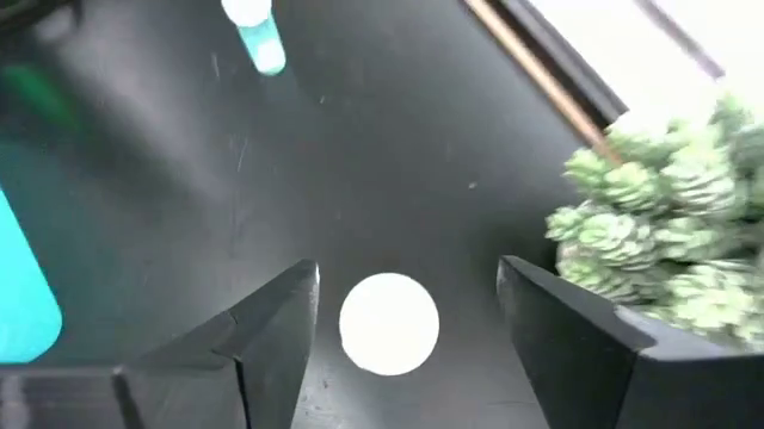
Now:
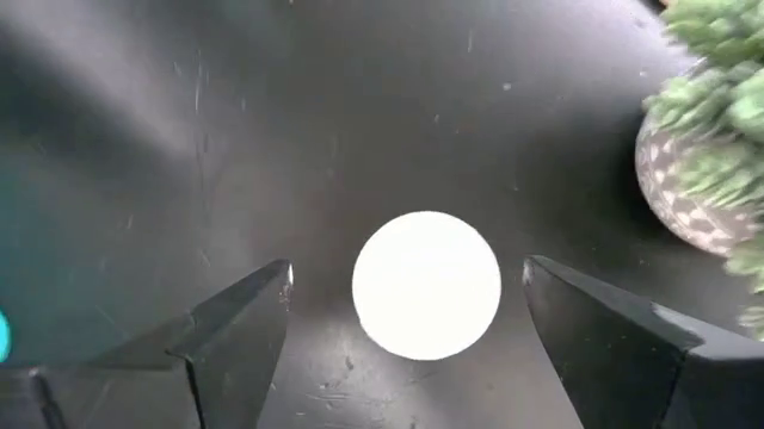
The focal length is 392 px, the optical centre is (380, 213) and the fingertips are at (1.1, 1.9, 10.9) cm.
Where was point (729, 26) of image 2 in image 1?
[598, 180]
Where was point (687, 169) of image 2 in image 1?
[570, 266]
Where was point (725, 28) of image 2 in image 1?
[596, 181]
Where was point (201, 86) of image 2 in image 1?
[243, 154]
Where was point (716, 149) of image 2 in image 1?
[581, 257]
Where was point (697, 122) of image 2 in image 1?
[573, 238]
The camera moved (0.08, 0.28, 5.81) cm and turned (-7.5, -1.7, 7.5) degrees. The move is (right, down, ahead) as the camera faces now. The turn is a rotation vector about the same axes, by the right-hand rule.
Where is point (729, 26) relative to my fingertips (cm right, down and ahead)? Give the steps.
Match in image 1: (598, 180)
Lens distortion: small
Corrected for the turn = (598, 180) rotated by (7.5, 1.7, -7.5) degrees = (609, 96)
Disparity in x = 609 - 729 = -120 px
Pixels from centre = 609 - 380 = 229 px
Depth = (focal length * move right - pixels from centre * move ahead) / disparity = (392 * 0.08 - 229 * 5.81) / (-120) = (31.36 - 1330.49) / (-120) = -1299.13 / (-120) = 10.8 cm
Right of the camera = (x - centre x) * depth / focal length = (729 - 380) * 10.8 / 392 = 9.6 cm
Down from the camera = (y - centre y) * depth / focal length = (26 - 213) * 10.8 / 392 = -5.2 cm
From the fingertips = (right, down, depth) - fingertips = (9.6, -5.2, 10.8) - (1.1, 1.9, 10.9) = (8.5, -7.1, -0.1) cm
Between the fingers? no
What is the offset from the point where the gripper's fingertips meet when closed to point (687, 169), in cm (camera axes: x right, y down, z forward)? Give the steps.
Match in image 1: (570, 266)
Lens distortion: small
Corrected for the turn = (570, 266) rotated by (7.5, 1.7, -7.5) degrees = (586, 189)
Disparity in x = 586 - 687 = -101 px
Pixels from centre = 586 - 380 = 206 px
Depth = (focal length * move right - pixels from centre * move ahead) / disparity = (392 * 0.08 - 206 * 5.81) / (-101) = (31.36 - 1196.86) / (-101) = -1165.5 / (-101) = 11.5 cm
Right of the camera = (x - centre x) * depth / focal length = (687 - 380) * 11.5 / 392 = 9.0 cm
Down from the camera = (y - centre y) * depth / focal length = (169 - 213) * 11.5 / 392 = -1.3 cm
From the fingertips = (right, down, depth) - fingertips = (9.0, -1.3, 11.5) - (1.1, 1.9, 10.9) = (7.9, -3.2, 0.6) cm
Between the fingers? no
